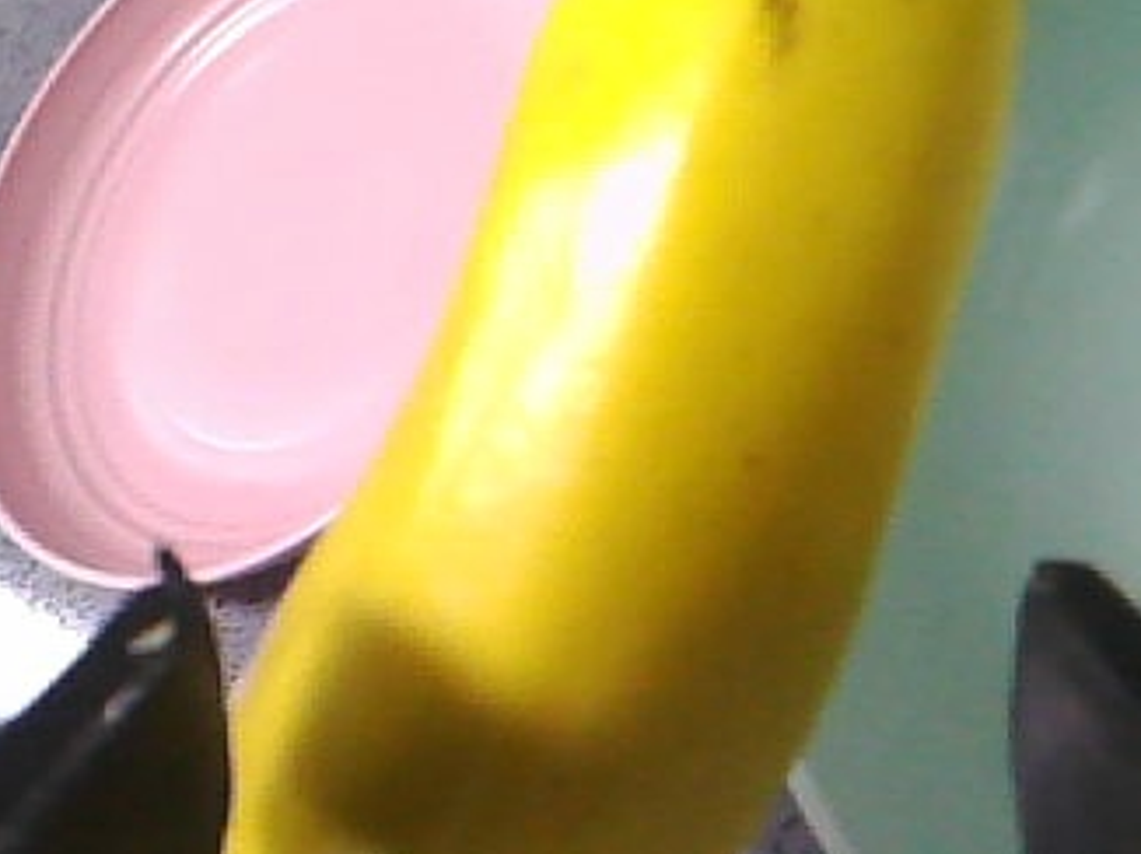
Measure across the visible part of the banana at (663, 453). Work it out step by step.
True span ≈ 3.3 cm
Endpoints: (434, 350), (871, 547)
Apparent span = √((871 - 434)² + (547 - 350)²) = 479 px
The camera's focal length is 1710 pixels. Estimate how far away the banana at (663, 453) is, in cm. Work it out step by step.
Depth = focal length × true span / apparent span = 1710 × 3.3 / 479 = 11.8 cm
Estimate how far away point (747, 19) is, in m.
0.110
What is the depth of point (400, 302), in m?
0.397
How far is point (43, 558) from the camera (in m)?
0.395
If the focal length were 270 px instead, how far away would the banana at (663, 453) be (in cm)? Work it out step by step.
Depth = focal length × true span / apparent span = 270 × 3.3 / 479 = 1.9 cm
